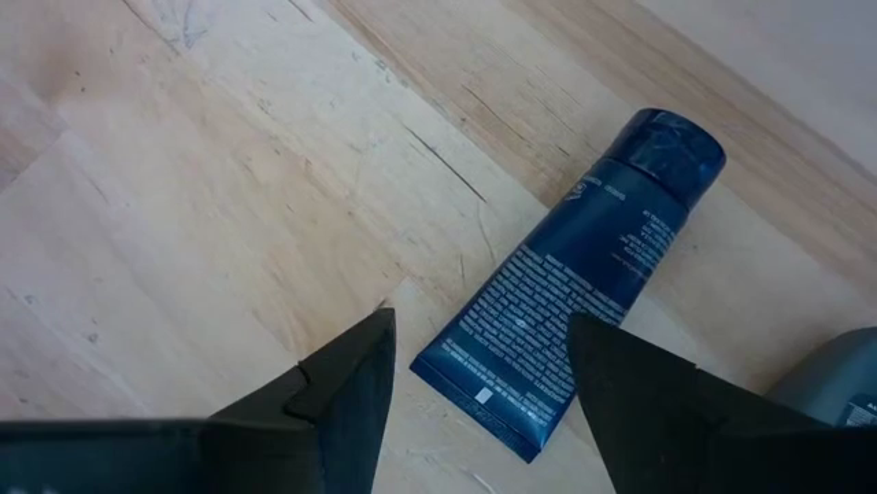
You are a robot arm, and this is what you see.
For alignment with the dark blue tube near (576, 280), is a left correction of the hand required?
no
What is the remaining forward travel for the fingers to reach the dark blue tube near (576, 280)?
around 2.3 centimetres
